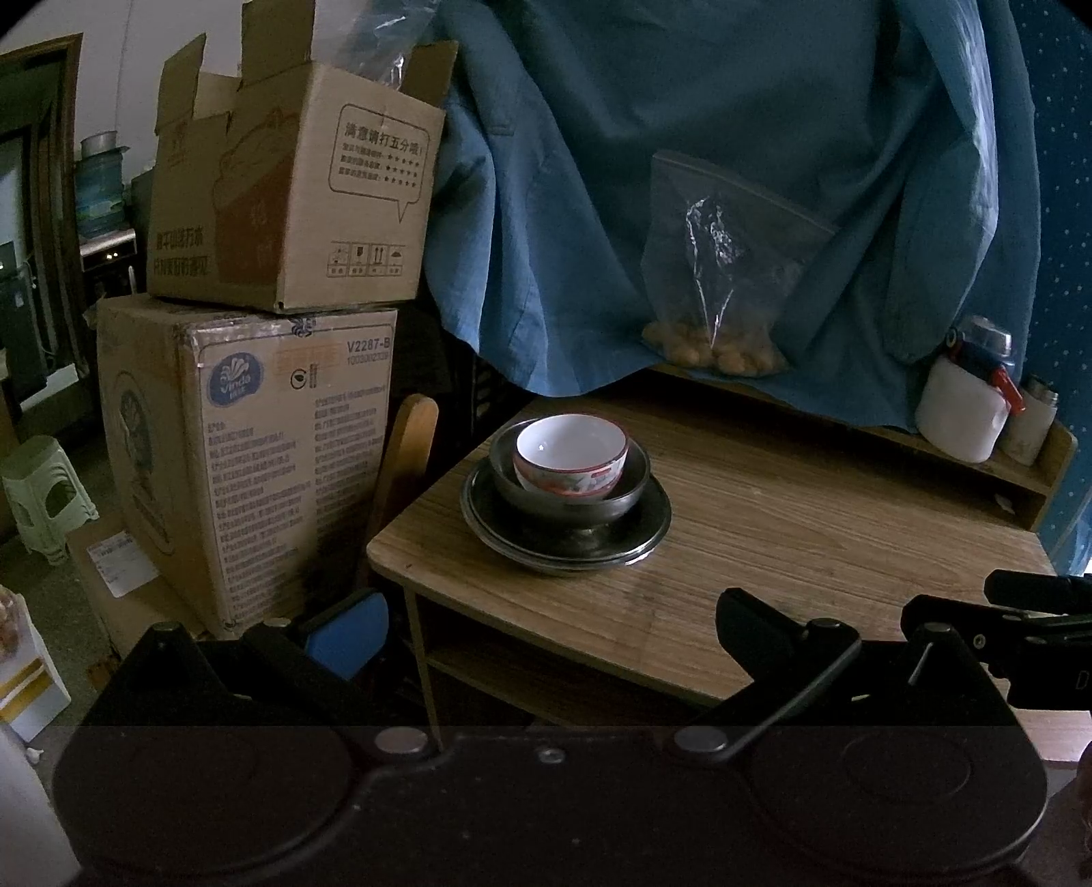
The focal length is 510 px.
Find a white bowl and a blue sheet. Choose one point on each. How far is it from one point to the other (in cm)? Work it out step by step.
White bowl: at (570, 454), depth ≈ 36.7 cm
Blue sheet: at (888, 118), depth ≈ 33.5 cm
Gap across the image ≈ 47.9 cm
Depth gap = 36.7 − 33.5 = 3.2 cm
Straight-line distance = √(gap across the image² + depth gap²) = √(47.9² + 3.2²) = 48.0 cm
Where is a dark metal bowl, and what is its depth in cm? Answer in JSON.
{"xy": [536, 503], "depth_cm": 34.1}
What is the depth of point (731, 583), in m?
0.353
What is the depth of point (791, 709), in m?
0.063
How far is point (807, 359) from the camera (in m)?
0.549
